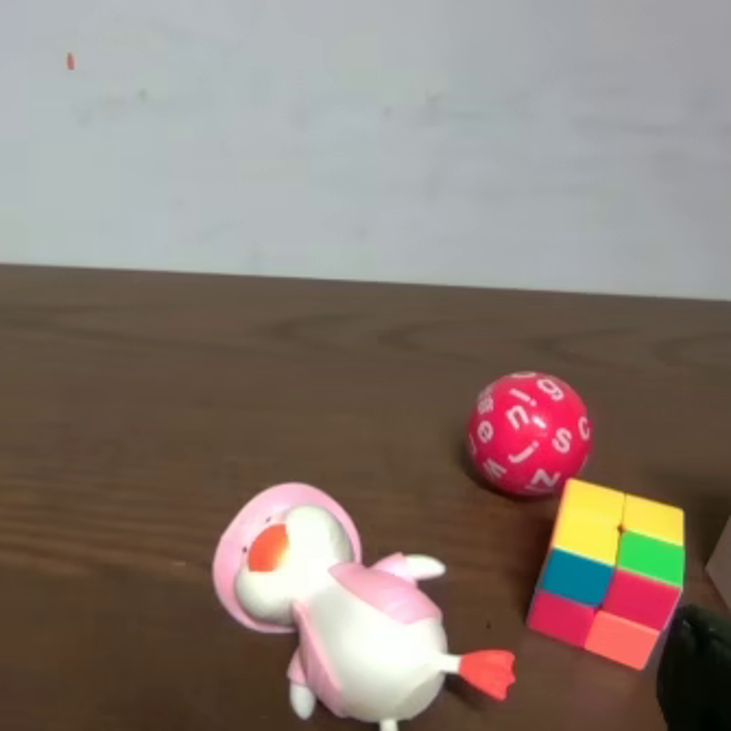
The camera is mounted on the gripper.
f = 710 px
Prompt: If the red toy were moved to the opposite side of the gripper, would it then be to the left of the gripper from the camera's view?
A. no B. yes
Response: B

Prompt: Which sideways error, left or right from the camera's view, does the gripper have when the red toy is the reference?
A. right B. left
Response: B

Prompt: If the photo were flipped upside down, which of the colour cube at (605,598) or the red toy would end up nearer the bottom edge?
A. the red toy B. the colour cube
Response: A

